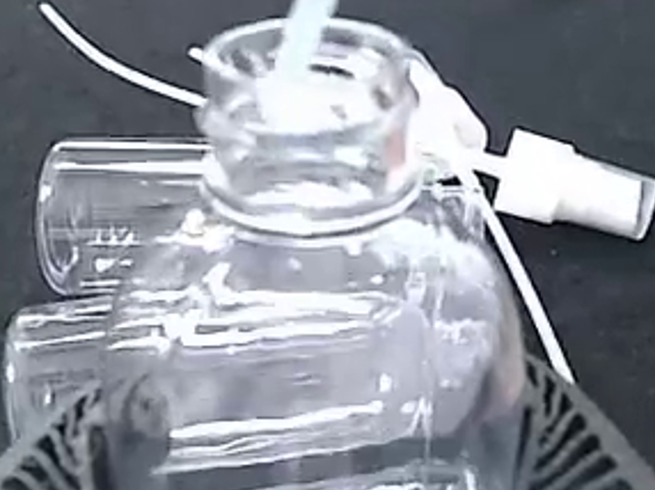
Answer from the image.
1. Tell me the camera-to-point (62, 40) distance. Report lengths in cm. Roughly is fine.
40
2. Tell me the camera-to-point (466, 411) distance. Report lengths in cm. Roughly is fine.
11
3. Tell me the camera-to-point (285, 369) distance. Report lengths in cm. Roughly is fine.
11
